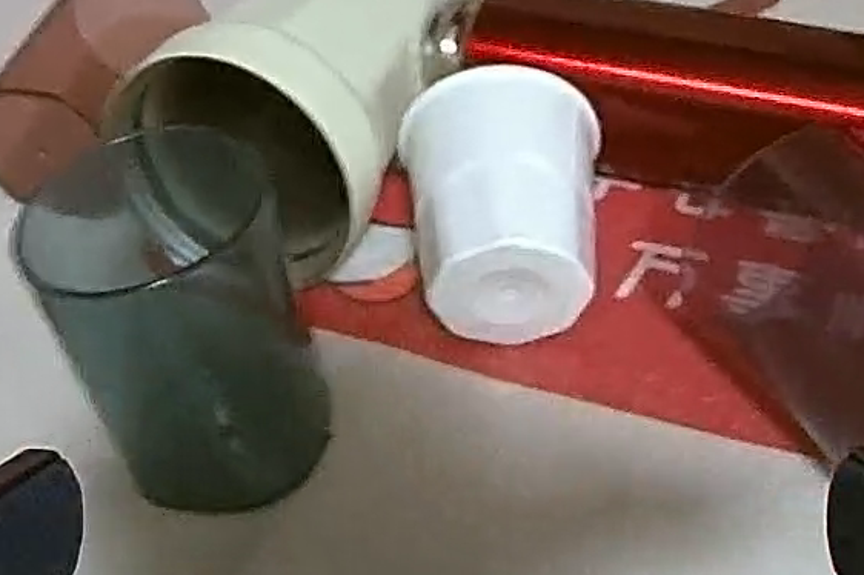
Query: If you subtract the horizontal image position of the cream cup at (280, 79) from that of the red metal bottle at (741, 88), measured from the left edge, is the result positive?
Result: yes
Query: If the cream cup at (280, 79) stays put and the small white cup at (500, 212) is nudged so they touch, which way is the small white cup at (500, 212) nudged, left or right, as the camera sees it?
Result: left
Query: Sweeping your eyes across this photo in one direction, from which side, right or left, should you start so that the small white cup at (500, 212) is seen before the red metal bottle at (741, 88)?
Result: left
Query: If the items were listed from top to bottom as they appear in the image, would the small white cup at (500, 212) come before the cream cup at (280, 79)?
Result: no
